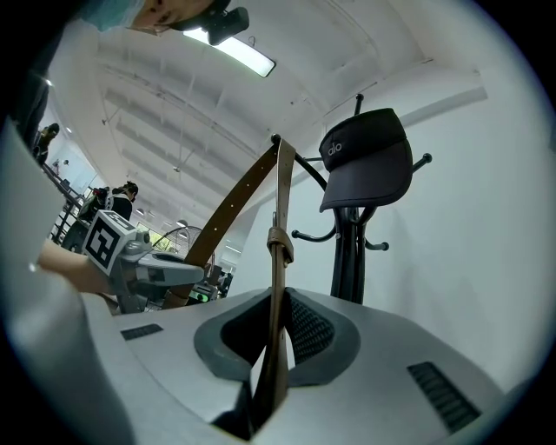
Operator: Camera-to-strap at 280,262 range, in millimetres?
Robot: 103
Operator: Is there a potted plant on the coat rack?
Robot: No, there is no potted plant on the coat rack.
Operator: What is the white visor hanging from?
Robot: The visor is black rather than white, and it is hanging from a black coat rack.
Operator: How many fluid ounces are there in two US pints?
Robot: There are 32 US fluid ounces in two US pints.
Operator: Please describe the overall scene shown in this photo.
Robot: The photo is a wide-angle view from a gripper holding a brown leather belt or strap, with a black coat rack standing against a white wall. A second gripper device bearing a black-and-white marker is visible on the left, and people can be seen in the background. The room has a high white ceiling with exposed beams and bright lighting.
